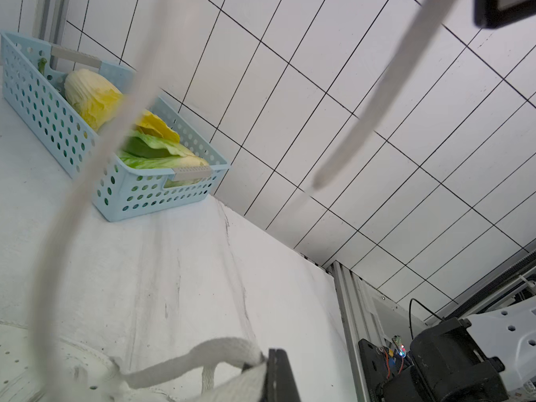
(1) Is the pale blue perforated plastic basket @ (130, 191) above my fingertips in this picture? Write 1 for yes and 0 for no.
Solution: 1
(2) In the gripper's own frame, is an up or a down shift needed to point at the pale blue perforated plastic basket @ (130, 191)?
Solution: down
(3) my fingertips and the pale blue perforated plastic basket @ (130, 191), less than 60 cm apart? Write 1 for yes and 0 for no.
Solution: 1
